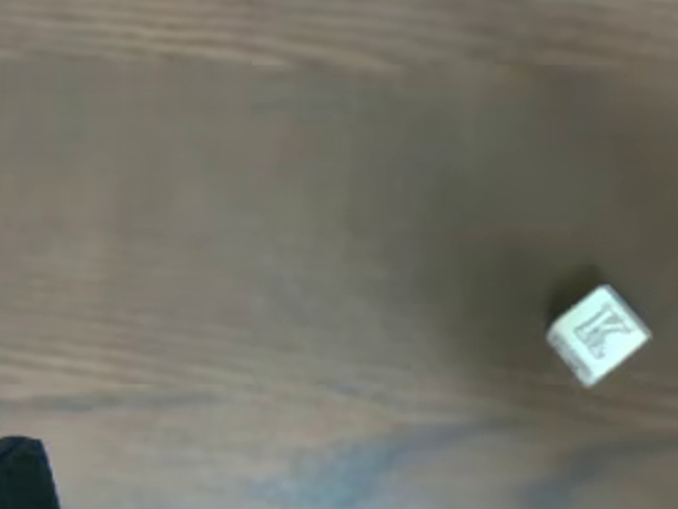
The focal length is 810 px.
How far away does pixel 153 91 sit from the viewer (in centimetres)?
45.3

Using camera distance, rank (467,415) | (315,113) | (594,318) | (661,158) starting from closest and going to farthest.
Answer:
(594,318) < (467,415) < (661,158) < (315,113)

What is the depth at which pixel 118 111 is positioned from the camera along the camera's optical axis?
45.1 centimetres

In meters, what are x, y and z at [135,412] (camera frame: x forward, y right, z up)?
(0.397, -0.094, -0.074)

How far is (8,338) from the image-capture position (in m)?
0.416

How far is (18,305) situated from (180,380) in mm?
94

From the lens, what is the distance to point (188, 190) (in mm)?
431

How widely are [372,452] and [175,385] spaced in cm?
9.9

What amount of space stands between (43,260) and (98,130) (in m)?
0.076

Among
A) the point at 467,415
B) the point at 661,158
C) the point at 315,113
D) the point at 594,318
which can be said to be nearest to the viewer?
the point at 594,318

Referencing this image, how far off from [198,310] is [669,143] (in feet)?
0.837

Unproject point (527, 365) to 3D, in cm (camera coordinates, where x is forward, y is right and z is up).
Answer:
(38.0, 8.9, -5.2)

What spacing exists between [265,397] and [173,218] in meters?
0.106

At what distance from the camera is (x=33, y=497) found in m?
0.098

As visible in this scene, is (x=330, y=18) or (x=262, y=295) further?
(x=330, y=18)

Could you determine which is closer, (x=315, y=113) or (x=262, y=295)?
(x=262, y=295)

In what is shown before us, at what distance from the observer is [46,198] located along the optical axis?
43.9 centimetres

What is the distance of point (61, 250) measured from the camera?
42.8 centimetres

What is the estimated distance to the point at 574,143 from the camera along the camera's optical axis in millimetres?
413

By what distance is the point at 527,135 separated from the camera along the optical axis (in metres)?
0.417

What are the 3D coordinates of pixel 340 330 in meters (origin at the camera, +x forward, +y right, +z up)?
(0.397, 0.002, -0.036)

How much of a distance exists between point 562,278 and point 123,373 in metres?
0.217

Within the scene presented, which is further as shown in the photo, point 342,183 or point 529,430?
point 342,183
